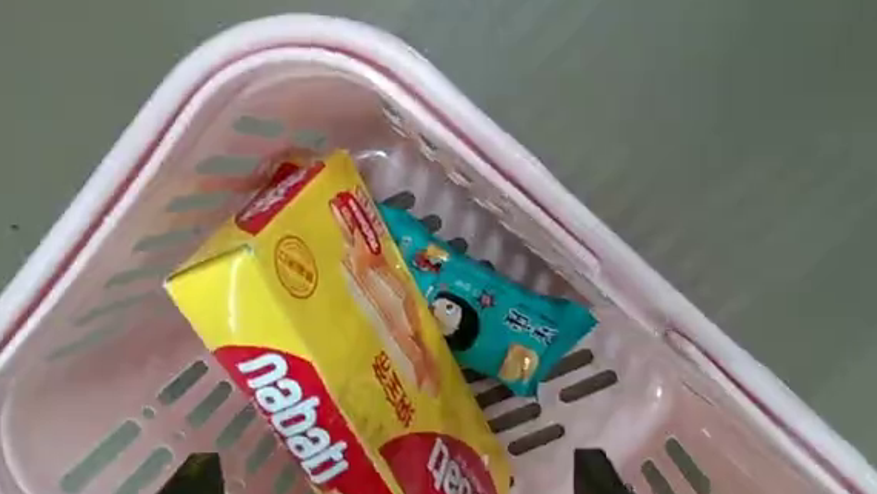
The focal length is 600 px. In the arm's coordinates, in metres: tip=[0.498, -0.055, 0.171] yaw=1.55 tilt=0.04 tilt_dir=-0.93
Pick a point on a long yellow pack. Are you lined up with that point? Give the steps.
Long yellow pack: at (365, 397)
Going straight down, the gripper lands at: (424, 332)
Error right in the image ≈ -0.020 m
Error up in the image ≈ -0.010 m
Image right, in the arm's axes = (cos(yaw), sin(yaw)) = (cos(1.55), sin(1.55)) = (0.021, 1.000)
Image up, in the arm's axes = (-sin(yaw), cos(yaw)) = (-1.000, 0.021)
Move = error right × image right + error up × image up = -0.020 × (0.021, 1.000) + (-0.010) × (-1.000, 0.021) = (0.010, -0.020) m
Target = tip + move = (0.498, -0.055) + (0.010, -0.020) = (0.508, -0.075) m
Length of the move = √(0.010² + (-0.020)²) = 0.022 m
Lined up (within 0.02 m)? 0.022 ≥ 0.02, so no
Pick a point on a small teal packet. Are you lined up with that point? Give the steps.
Small teal packet: at (480, 311)
Going straight down, the gripper lands at: (424, 332)
Error right in the image ≈ 0.026 m
Error up in the image ≈ 0.006 m
Image right, in the arm's axes = (cos(yaw), sin(yaw)) = (cos(1.55), sin(1.55)) = (0.021, 1.000)
Image up, in the arm's axes = (-sin(yaw), cos(yaw)) = (-1.000, 0.021)
Move = error right × image right + error up × image up = 0.026 × (0.021, 1.000) + 0.006 × (-1.000, 0.021) = (-0.005, 0.026) m
Target = tip + move = (0.498, -0.055) + (-0.005, 0.026) = (0.493, -0.029) m
Length of the move = √((-0.005)² + 0.026²) = 0.026 m
Lined up (within 0.02 m)? 0.026 ≥ 0.02, so no
